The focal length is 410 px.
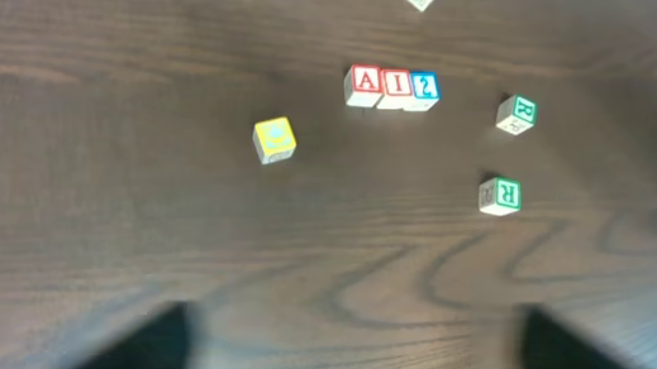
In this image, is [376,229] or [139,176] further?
[376,229]

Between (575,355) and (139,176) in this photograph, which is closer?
(575,355)

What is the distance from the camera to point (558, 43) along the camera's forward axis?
51.9 centimetres

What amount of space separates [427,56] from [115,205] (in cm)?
35.0

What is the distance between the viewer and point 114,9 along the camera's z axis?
1.275 feet

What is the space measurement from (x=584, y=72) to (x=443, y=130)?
24.2cm

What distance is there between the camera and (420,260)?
1.301ft

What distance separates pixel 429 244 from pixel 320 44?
23.5 centimetres

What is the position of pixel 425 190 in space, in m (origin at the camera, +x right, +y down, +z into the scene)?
(0.101, 0.006, 0.418)

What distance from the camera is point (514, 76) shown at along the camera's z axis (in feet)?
1.594

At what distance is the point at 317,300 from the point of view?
1.195 feet

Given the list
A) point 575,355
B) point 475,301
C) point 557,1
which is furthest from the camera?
point 557,1

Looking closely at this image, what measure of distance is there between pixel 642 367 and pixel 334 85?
17.69 inches

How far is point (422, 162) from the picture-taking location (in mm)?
425

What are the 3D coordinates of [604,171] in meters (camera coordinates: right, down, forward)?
(0.340, -0.016, 0.483)

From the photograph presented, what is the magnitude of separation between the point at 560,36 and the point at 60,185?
590mm

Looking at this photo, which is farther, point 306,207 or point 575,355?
point 306,207

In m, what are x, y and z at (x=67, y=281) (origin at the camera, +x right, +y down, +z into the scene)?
(-0.199, 0.074, 0.325)

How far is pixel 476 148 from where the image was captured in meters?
0.446

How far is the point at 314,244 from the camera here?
14.84 inches

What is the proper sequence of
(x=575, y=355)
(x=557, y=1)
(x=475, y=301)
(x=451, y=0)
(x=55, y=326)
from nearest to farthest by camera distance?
(x=575, y=355) → (x=55, y=326) → (x=475, y=301) → (x=451, y=0) → (x=557, y=1)

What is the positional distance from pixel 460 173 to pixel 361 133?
0.116m

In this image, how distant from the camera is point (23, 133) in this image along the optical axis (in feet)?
1.128
